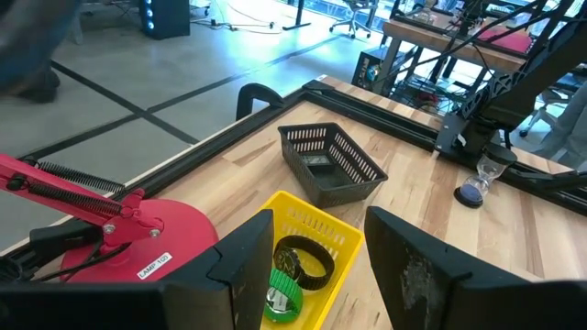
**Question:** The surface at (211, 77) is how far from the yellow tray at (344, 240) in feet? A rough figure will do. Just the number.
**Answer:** 9

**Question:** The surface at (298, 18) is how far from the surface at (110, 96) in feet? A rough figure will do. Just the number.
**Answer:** 10

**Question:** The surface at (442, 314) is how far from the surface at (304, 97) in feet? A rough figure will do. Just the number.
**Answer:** 2

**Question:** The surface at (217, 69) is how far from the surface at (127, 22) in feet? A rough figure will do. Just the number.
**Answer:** 5

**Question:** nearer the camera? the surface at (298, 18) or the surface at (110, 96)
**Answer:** surface at (110, 96)

